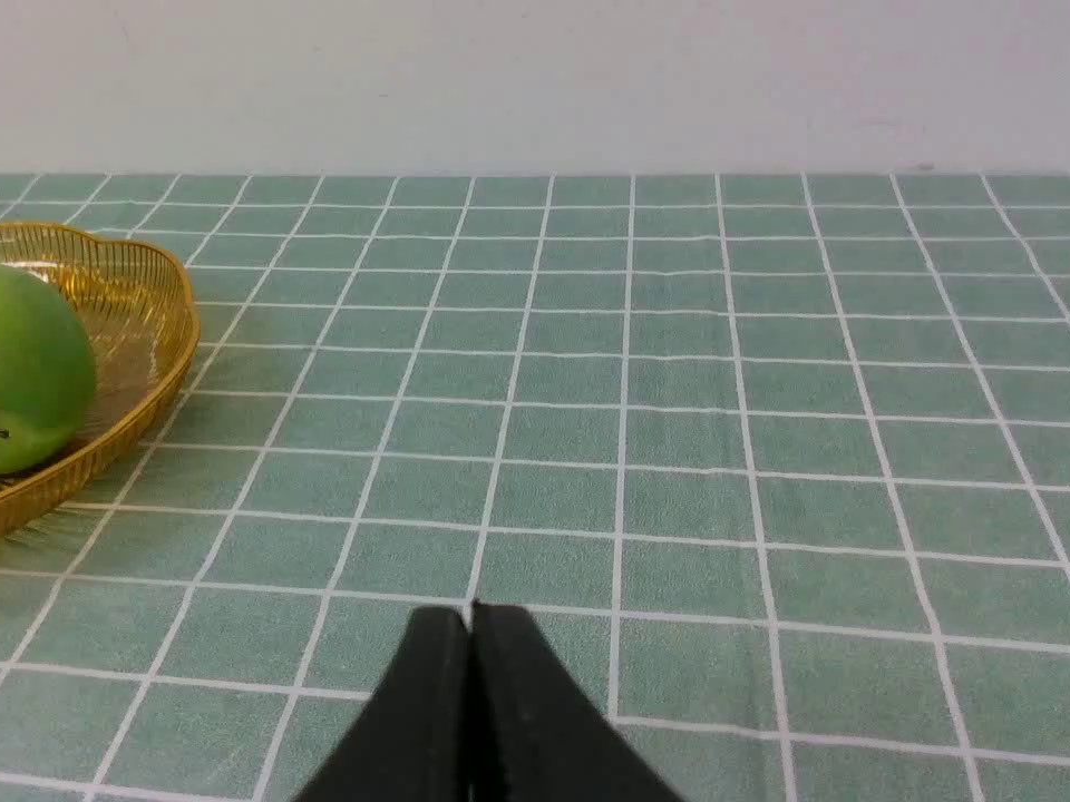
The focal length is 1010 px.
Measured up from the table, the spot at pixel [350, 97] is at 2 inches.
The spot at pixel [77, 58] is 3 inches above the table.
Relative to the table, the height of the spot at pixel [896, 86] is 2 inches.
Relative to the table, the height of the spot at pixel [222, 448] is 0 inches.
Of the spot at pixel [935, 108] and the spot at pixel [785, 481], the spot at pixel [935, 108] is higher.
